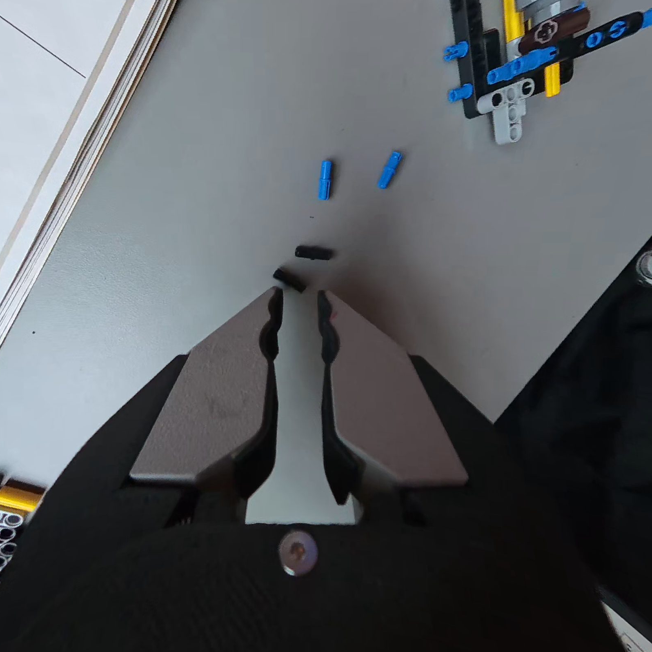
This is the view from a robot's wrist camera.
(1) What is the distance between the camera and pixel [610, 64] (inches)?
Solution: 7.1
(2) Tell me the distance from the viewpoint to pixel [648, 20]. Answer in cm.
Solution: 13.6
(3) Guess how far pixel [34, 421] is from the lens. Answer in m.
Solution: 0.135
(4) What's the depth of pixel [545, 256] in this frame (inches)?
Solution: 8.1
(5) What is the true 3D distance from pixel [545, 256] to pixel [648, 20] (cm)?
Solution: 10.3
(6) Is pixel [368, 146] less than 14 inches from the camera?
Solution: yes
